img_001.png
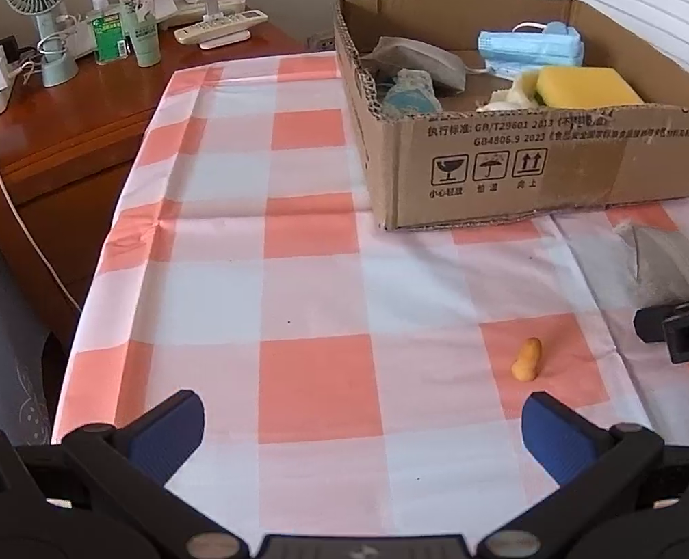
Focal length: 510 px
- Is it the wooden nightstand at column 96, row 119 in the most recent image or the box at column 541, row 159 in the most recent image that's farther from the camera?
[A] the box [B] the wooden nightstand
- B
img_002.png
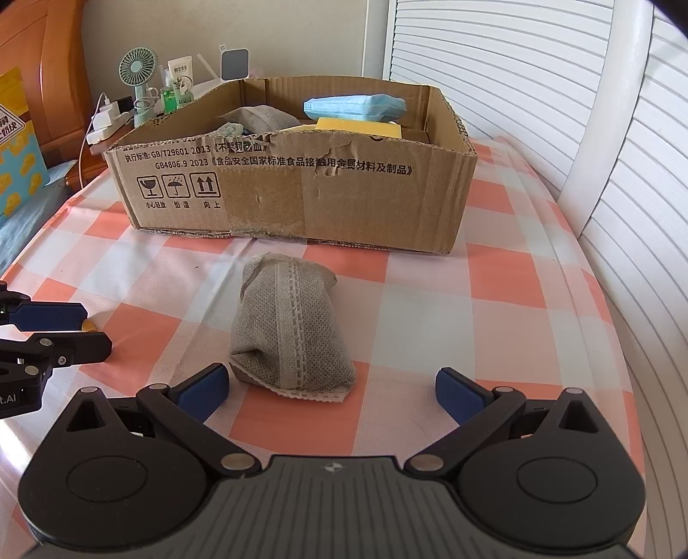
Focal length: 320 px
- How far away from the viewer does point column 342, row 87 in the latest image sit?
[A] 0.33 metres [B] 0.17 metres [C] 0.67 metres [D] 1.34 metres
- A
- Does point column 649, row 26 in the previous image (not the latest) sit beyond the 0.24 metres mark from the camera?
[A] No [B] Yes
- B
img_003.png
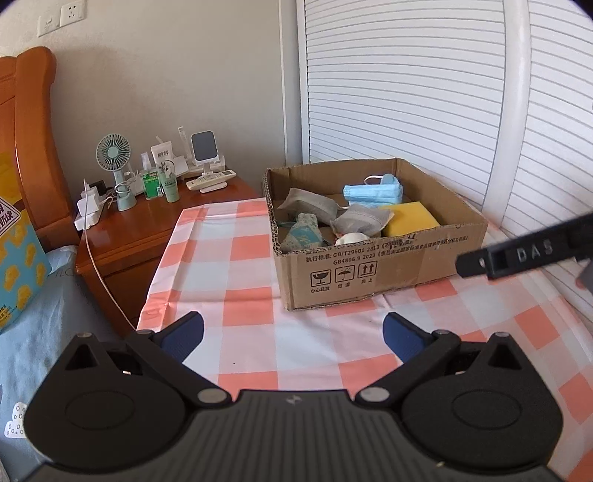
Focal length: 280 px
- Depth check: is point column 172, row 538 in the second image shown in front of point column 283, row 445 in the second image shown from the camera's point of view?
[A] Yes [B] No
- A
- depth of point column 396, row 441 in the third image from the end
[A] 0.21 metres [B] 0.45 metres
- A
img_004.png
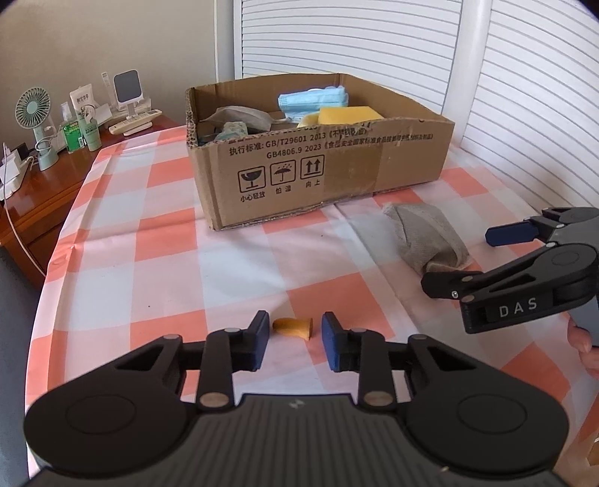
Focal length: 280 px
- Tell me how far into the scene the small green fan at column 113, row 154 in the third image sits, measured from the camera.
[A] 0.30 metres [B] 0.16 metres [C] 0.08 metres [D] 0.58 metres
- D
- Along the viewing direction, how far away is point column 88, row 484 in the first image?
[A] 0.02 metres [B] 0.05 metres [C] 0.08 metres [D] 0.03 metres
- C
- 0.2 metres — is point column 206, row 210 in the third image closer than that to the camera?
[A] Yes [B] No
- B
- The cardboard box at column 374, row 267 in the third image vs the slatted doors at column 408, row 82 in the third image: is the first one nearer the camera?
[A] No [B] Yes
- B
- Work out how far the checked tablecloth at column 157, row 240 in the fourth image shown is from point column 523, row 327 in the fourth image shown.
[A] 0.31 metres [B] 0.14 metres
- A
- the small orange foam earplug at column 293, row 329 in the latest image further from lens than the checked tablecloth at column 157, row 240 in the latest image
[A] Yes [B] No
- B
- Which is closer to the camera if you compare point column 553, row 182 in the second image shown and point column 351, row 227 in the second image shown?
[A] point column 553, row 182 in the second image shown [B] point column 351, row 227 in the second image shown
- B
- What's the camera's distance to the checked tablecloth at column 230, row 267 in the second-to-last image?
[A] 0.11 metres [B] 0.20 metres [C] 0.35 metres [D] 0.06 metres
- C
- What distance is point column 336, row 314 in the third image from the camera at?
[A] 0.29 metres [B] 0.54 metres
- A
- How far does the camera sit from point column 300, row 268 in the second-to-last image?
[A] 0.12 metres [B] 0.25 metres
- B
